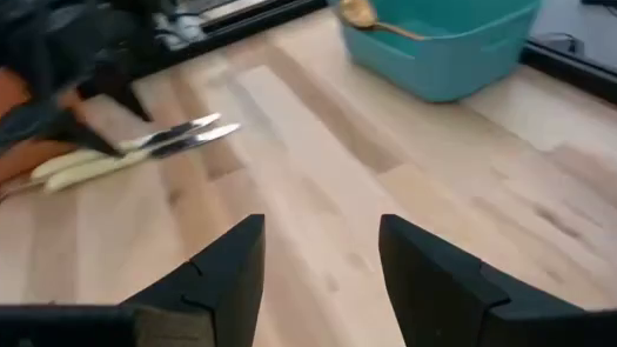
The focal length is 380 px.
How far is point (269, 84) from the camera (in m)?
0.492
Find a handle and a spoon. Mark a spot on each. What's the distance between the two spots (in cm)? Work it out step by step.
Handle: at (101, 167), depth ≈ 41.7 cm
Spoon: at (357, 12), depth ≈ 45.7 cm
Difference across the image ≈ 34.3 cm
Depth difference = 45.7 - 41.7 = 4.0 cm
Distance = √(difference across the image² + depth difference²) = √(34.3² + 4.0²) = 34.5 cm
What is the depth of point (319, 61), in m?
0.507
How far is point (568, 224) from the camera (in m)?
0.268
